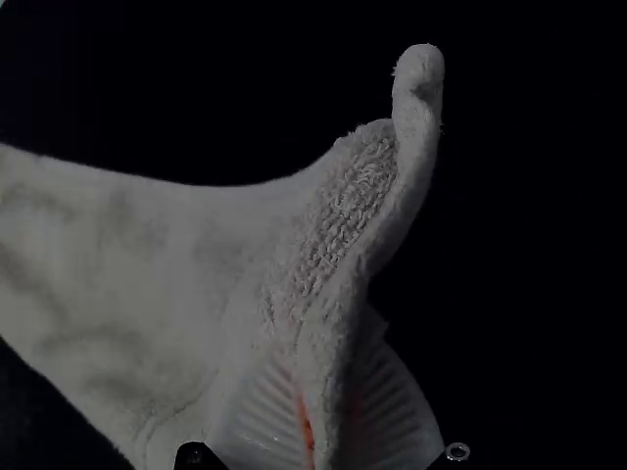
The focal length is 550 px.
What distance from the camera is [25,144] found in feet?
1.14

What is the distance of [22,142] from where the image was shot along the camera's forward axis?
353mm

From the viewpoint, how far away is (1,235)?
0.19 metres
